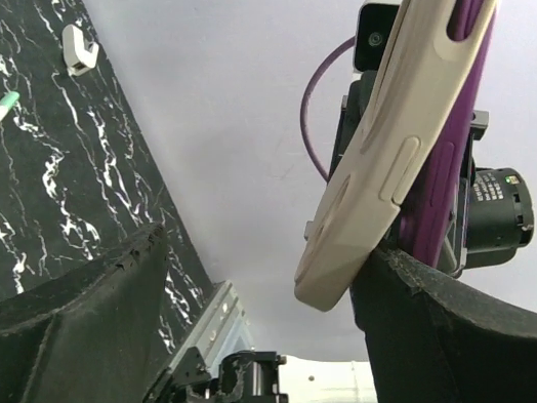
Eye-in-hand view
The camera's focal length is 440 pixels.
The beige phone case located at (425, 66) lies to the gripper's right.
